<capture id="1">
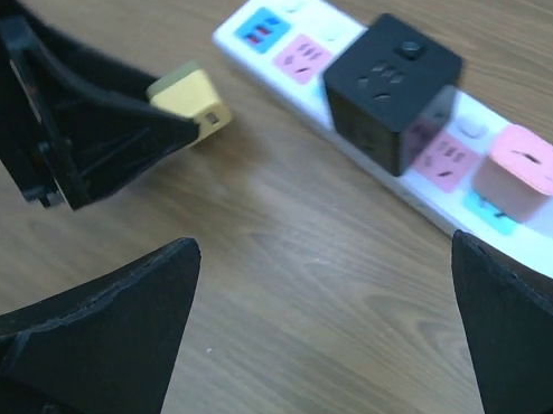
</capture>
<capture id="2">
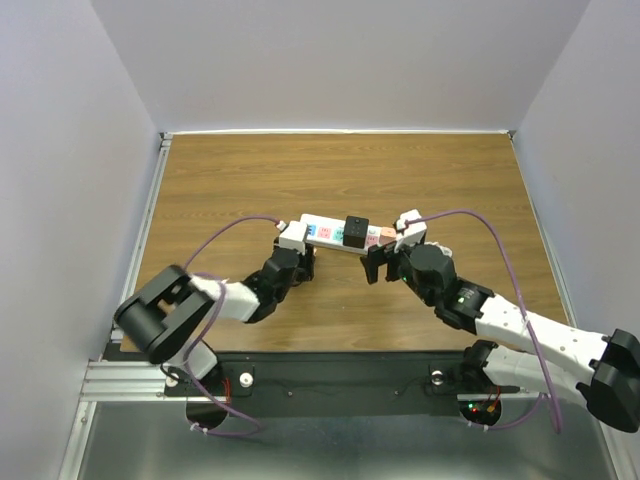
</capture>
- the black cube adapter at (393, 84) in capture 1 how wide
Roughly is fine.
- roughly 72mm
